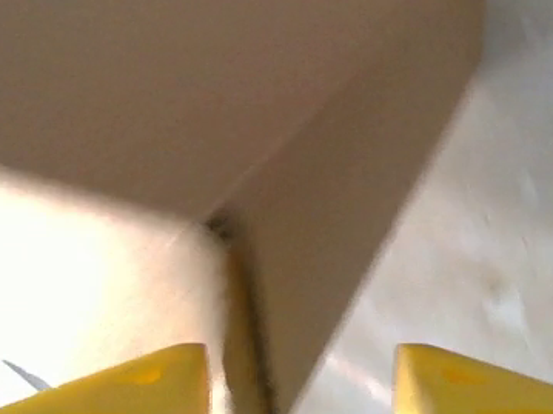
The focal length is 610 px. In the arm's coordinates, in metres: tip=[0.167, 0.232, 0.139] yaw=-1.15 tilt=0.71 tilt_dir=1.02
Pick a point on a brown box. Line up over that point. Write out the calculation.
Brown box: at (33, 142)
Spot straight below the gripper: (463, 285)
Offset right in the picture ≈ -0.044 m
Offset up in the picture ≈ 0.037 m
Picture right, in the arm's axes = (cos(yaw), sin(yaw)) = (cos(-1.15), sin(-1.15)) = (0.408, -0.913)
Picture up, in the arm's axes = (-sin(yaw), cos(yaw)) = (0.913, 0.408)
Move = offset right * picture right + offset up * picture up = -0.044 * (0.408, -0.913) + 0.037 * (0.913, 0.408) = (0.016, 0.055) m
New position = tip + move = (0.167, 0.232) + (0.016, 0.055) = (0.183, 0.287) m
Length of the move = sqrt(0.016^2 + 0.055^2) = 0.057 m
Lined up before moving (within 0.02 m)? 0.057 >= 0.02, so no
